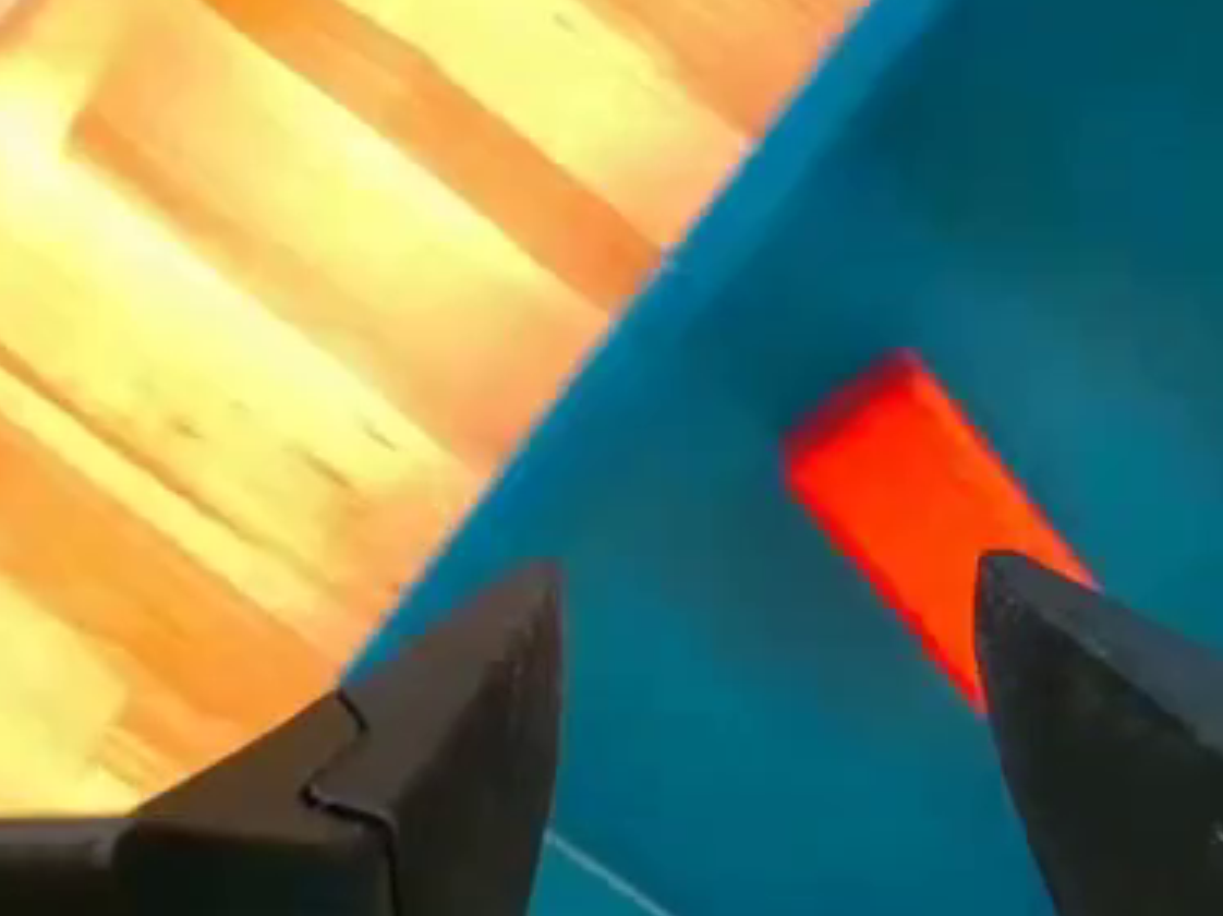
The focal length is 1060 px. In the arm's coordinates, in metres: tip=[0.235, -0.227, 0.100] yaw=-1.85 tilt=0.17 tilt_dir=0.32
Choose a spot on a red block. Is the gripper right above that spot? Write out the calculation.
Red block: at (917, 505)
Where the gripper would land: (788, 393)
Offset right in the image ≈ 0.023 m
Offset up in the image ≈ -0.014 m
Image right, in the arm's axes = (cos(yaw), sin(yaw)) = (cos(-1.85), sin(-1.85)) = (-0.276, -0.961)
Image up, in the arm's axes = (-sin(yaw), cos(yaw)) = (0.961, -0.276)
Move = offset right * image right + offset up * image up = 0.023 * (-0.276, -0.961) + (-0.014) * (0.961, -0.276) = (-0.020, -0.018) m
Goal = tip + move = (0.235, -0.227) + (-0.020, -0.018) = (0.215, -0.245) m
Length of the move = sqrt((-0.020)^2 + (-0.018)^2) = 0.027 m
Lined up (within 0.02 m)? 0.027 >= 0.02, so no
